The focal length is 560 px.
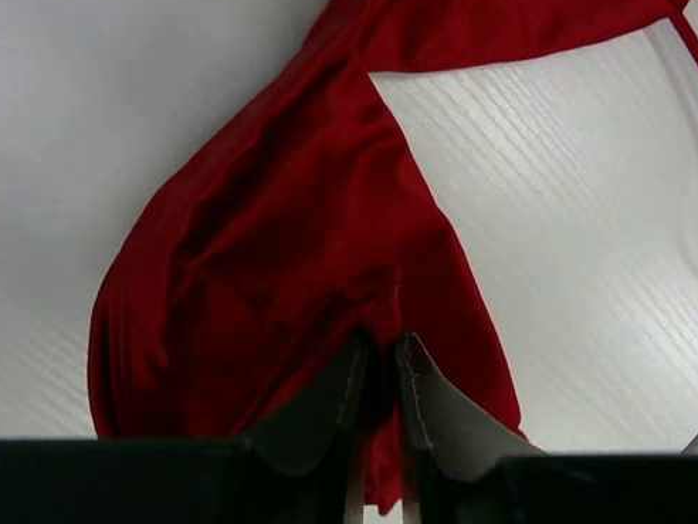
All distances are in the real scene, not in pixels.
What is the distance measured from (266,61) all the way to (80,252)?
0.283 feet

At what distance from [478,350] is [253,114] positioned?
114 mm

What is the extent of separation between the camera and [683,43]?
0.206 metres

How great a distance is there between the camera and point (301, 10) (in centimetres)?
18.1

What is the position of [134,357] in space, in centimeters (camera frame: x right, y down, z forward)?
(-6.8, 3.0, 17.7)

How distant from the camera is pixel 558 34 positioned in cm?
18.8

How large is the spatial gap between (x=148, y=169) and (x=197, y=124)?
0.071ft

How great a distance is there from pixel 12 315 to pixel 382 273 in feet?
0.399

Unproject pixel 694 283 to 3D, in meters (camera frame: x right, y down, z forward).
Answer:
(0.148, 0.009, 0.228)

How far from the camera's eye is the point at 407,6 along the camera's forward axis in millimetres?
179

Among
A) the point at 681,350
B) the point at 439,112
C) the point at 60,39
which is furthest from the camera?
the point at 681,350

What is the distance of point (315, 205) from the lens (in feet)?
0.604

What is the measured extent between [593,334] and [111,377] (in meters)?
0.182

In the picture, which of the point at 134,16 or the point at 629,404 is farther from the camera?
the point at 629,404

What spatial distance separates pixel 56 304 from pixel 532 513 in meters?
0.187

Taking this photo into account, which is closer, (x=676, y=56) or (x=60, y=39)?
(x=60, y=39)

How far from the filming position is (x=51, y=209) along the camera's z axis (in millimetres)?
179

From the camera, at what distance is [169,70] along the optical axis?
0.178m

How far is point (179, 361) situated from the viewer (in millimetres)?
182

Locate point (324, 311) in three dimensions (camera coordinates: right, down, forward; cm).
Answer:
(-0.8, 1.7, 19.0)

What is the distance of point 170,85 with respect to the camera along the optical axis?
0.586ft

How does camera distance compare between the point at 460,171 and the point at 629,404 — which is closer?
the point at 460,171

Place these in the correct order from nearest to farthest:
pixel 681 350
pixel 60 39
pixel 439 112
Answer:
pixel 60 39 < pixel 439 112 < pixel 681 350
